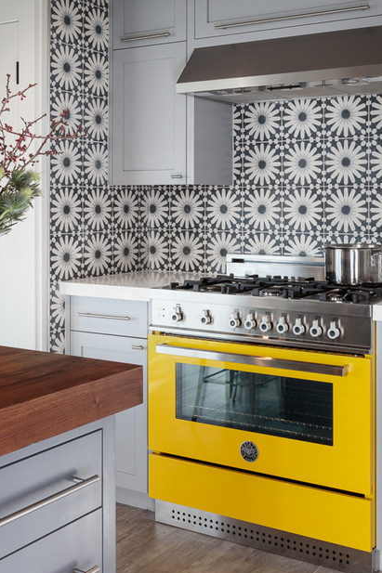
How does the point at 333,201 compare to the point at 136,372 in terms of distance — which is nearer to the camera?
the point at 136,372

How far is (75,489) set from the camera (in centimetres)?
144

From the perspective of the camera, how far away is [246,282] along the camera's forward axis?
3130 mm

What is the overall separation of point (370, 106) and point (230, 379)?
1.34m

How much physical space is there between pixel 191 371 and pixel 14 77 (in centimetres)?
155

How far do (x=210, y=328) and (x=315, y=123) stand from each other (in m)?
1.10

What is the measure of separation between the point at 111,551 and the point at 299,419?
1.31 metres

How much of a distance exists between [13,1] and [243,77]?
116 centimetres

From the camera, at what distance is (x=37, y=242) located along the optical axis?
3.25 metres

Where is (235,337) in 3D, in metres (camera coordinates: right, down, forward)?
(0.18, 0.20, 2.87)

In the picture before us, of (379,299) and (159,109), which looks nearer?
(379,299)

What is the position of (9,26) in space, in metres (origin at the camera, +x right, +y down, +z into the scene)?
(-0.83, -1.19, 3.25)

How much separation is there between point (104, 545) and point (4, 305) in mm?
2028

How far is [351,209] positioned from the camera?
3.20 meters

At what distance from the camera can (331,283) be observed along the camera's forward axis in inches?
119

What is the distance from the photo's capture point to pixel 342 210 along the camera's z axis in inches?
127

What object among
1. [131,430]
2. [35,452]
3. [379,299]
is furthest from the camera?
[131,430]

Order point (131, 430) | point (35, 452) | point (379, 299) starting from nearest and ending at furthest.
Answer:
point (35, 452)
point (379, 299)
point (131, 430)

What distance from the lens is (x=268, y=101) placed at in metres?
3.37

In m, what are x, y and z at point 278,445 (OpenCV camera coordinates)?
(0.33, 0.60, 2.79)

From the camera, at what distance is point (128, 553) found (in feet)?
9.41

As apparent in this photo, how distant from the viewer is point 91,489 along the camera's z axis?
149 cm

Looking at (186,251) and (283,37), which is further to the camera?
(186,251)
